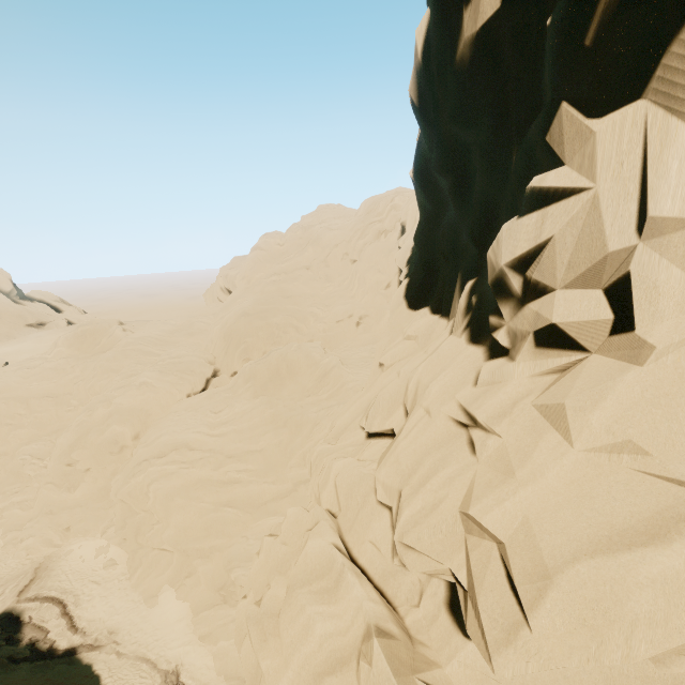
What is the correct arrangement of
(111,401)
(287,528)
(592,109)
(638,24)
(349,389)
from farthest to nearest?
(111,401) → (349,389) → (287,528) → (592,109) → (638,24)

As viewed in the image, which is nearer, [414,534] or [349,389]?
[414,534]

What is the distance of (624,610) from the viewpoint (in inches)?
124

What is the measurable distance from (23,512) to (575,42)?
45.7m

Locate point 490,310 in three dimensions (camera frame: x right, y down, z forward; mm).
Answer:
(2778, -592, 6418)

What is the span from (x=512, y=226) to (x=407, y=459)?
4.40m

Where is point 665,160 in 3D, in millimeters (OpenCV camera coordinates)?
(3373, -1908, 3580)

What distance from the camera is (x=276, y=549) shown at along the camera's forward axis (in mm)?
8367

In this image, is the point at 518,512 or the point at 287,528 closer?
the point at 518,512

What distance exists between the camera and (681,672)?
12.5 ft

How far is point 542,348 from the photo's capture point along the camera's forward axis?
5258 mm

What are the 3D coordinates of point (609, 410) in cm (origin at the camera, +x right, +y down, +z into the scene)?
(324, 82, 416)

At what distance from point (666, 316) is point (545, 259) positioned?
59.5 inches

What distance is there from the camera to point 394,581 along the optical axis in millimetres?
6742

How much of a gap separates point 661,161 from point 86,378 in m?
44.3

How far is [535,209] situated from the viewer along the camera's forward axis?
479 centimetres

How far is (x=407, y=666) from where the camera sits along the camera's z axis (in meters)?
5.00

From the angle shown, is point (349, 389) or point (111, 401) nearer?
point (349, 389)

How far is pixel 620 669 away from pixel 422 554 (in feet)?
9.21

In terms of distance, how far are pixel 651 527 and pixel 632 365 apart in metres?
1.83

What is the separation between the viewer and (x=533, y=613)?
3510mm

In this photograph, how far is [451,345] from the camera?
26.2 feet

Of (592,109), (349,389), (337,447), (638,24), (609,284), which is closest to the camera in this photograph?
(638,24)
